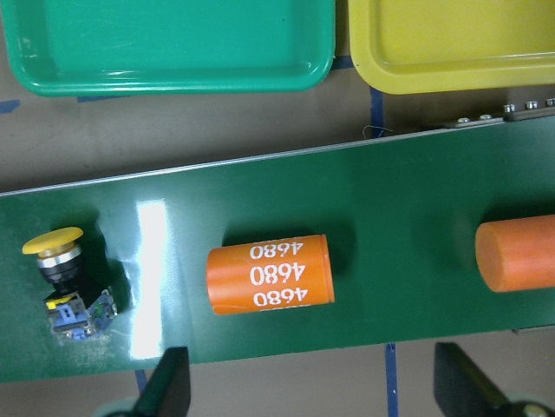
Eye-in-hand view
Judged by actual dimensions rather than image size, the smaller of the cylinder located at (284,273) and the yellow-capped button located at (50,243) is the yellow-capped button.
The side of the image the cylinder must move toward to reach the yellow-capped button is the left.
